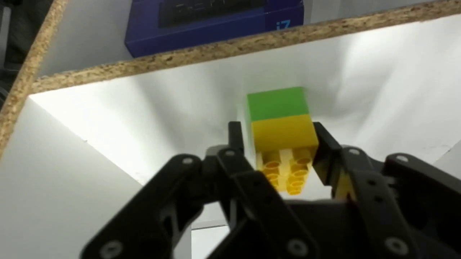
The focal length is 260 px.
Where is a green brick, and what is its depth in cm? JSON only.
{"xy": [277, 103], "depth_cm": 15.2}
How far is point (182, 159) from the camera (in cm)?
12.2
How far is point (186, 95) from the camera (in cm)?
14.8
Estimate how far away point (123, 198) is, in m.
0.205
